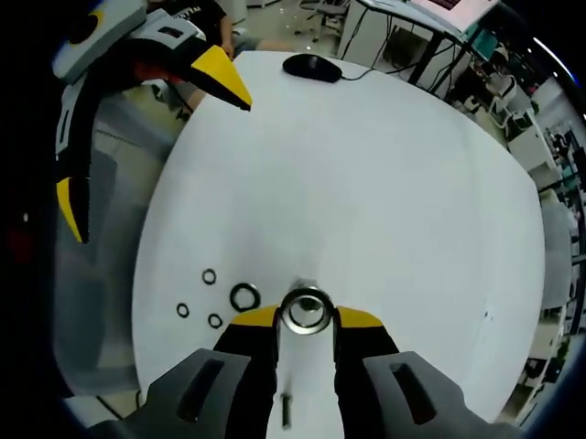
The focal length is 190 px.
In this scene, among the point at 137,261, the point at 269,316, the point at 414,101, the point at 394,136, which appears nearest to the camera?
the point at 269,316

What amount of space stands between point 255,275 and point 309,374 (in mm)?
138

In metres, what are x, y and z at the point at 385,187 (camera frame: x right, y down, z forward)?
(0.114, -0.048, 0.238)

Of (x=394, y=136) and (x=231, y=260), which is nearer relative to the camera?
(x=231, y=260)

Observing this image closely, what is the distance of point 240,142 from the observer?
24.0 cm

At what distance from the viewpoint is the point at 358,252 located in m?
0.216

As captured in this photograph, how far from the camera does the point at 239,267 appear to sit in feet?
0.669

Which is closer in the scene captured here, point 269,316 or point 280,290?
point 269,316

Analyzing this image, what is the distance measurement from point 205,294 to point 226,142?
20.0 cm

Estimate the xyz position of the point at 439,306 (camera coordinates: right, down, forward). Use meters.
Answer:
(0.197, 0.118, 0.206)

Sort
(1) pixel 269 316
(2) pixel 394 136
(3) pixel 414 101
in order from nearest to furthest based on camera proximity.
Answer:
(1) pixel 269 316 → (2) pixel 394 136 → (3) pixel 414 101

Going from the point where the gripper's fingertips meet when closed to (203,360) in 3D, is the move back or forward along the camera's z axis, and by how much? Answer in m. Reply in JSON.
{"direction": "back", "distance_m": 0.077}

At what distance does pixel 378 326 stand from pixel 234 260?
16.9 cm

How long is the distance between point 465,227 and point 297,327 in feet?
1.007

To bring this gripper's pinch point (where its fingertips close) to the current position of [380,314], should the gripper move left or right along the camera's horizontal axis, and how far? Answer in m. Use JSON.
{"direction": "right", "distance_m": 0.092}

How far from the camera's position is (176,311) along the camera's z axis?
0.185m

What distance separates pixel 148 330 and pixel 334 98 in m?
0.451

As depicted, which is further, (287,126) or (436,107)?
(436,107)

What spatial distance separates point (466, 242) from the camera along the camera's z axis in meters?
0.231

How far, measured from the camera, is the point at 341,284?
207mm

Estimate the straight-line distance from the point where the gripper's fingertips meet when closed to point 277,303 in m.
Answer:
0.082

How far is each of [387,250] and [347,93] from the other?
0.266m

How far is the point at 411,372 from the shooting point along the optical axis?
0.042 metres

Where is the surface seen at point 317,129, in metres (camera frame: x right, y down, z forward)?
(0.024, -0.134, 0.252)

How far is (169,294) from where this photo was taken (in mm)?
189

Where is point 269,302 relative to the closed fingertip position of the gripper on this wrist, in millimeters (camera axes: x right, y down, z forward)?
(-37, 23, 72)

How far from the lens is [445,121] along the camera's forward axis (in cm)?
29.1
